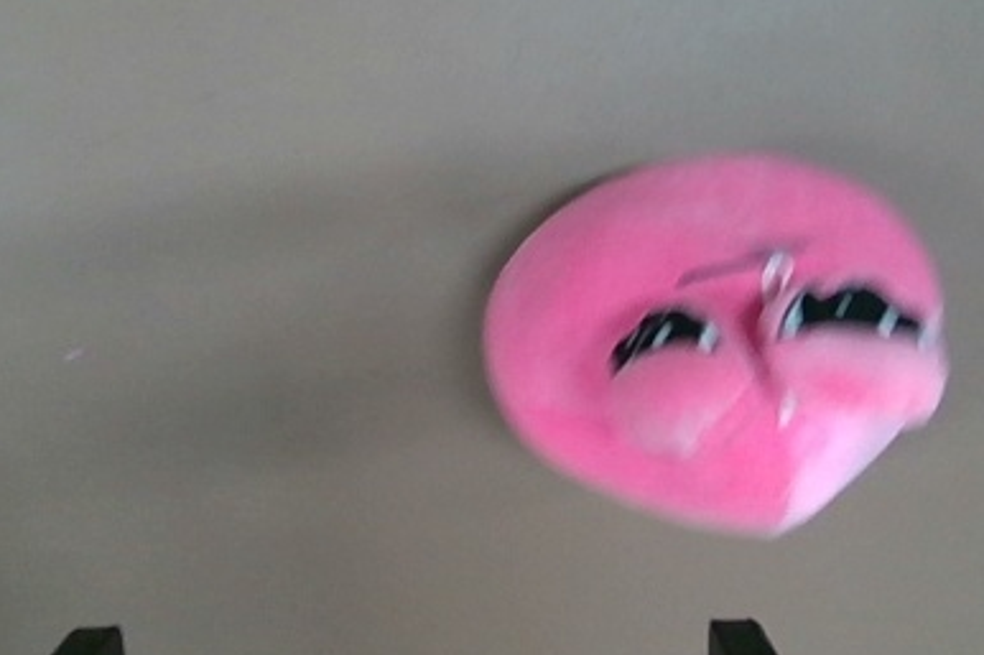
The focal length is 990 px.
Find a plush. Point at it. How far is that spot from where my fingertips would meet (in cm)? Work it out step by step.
Where the fingertips would meet: pixel (420, 640), depth ≈ 16.4 cm
Plush: pixel (715, 335), depth ≈ 32.8 cm
Forward = object depth − fingertip depth = 32.8 − 16.4 = 16.4 cm
Right of the fingertips ≈ 8.7 cm
Down from the fingertips ≈ -4.2 cm
Distance = √(forward² + right² + down²) = √(16.4² + 8.7² + (-4.2)²) = 19.0 cm
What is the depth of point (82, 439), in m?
0.522
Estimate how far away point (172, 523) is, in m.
0.530
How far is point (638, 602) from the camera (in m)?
0.528
